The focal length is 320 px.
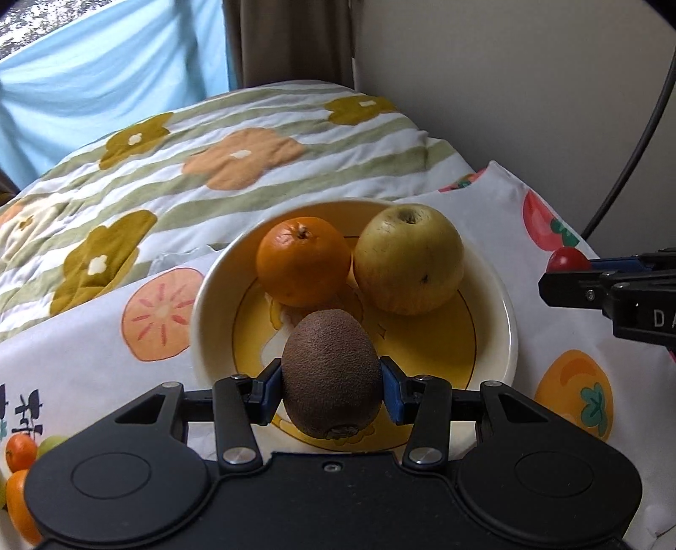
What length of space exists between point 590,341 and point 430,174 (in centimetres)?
50.6

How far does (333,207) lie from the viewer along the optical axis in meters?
0.237

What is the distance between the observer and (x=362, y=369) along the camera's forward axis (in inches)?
4.95

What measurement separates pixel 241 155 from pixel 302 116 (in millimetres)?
252

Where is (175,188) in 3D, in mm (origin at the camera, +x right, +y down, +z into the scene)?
(-348, -233, 610)

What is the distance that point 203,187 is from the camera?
607mm

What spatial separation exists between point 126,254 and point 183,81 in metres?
1.041

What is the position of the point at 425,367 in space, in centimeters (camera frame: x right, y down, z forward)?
(5.8, 4.6, 18.8)

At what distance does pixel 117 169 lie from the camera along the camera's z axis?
702 mm

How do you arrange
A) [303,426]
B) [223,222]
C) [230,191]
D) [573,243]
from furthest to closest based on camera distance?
[230,191] > [223,222] > [573,243] > [303,426]

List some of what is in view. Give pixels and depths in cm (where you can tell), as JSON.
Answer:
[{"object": "tomato", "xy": [568, 258], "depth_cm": 13.2}, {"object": "large yellow-green apple", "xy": [409, 258], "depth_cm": 17.1}, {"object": "green fruit", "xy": [53, 442]}, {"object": "black cable", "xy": [641, 143]}, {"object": "brown kiwi", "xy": [331, 372], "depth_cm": 12.3}, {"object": "flowered quilt", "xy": [211, 139], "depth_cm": 74.0}]

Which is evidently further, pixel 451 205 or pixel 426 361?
pixel 451 205

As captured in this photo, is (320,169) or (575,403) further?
(320,169)

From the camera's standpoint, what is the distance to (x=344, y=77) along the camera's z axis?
1.138 meters

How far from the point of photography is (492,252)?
0.832ft

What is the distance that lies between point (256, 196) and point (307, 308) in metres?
0.449

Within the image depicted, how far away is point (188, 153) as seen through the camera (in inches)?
27.73

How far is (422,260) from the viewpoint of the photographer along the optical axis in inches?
6.71
